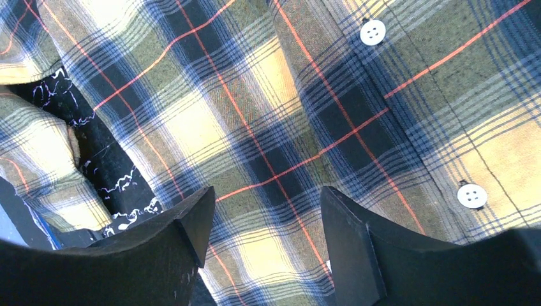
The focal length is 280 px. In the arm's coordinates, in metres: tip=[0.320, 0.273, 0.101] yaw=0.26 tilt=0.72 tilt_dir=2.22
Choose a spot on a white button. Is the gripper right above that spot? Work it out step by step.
White button: at (372, 30)
Spot straight below the gripper: (289, 157)
Gap right in the image: about 0.055 m
Gap up in the image: about 0.082 m
Image right, in the arm's axes = (cos(yaw), sin(yaw)) = (cos(0.26), sin(0.26)) = (0.966, 0.257)
Image up, in the arm's axes = (-sin(yaw), cos(yaw)) = (-0.257, 0.966)
Move = gap right * image right + gap up * image up = 0.055 * (0.966, 0.257) + 0.082 * (-0.257, 0.966) = (0.032, 0.093) m
New position = tip + move = (0.320, 0.273) + (0.032, 0.093) = (0.352, 0.366) m
Length of the move = sqrt(0.032^2 + 0.093^2) = 0.098 m
Lined up (within 0.02 m)? 0.098 >= 0.02, so no
